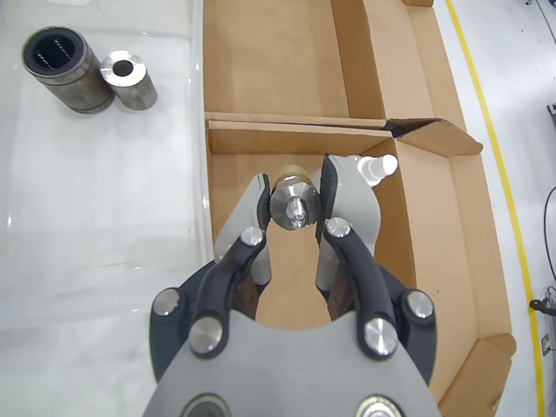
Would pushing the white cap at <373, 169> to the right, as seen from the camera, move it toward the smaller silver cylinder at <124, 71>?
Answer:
no
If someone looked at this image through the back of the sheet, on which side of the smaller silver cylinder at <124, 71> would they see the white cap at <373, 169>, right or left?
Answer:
left
